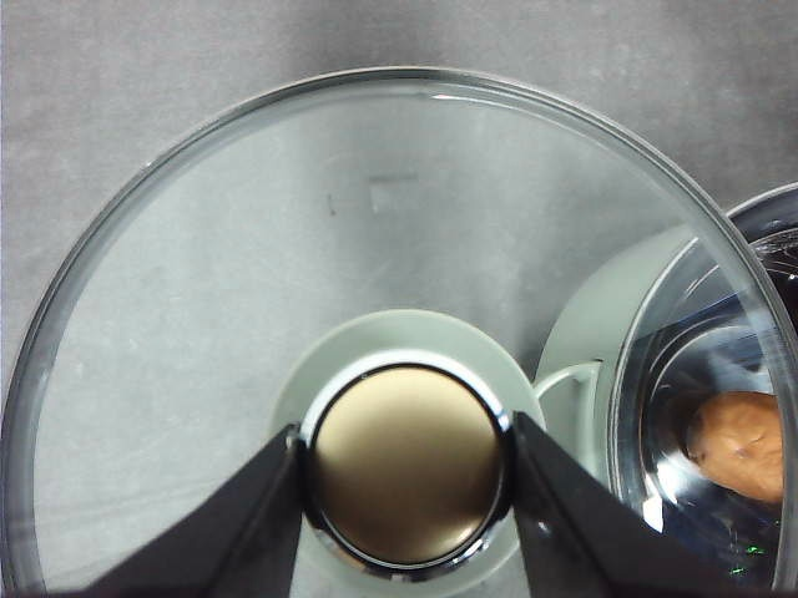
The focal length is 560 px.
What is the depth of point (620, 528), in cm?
8.2
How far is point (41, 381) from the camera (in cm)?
15.8
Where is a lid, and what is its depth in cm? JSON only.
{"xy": [347, 196], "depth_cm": 38.9}
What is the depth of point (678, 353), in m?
0.283
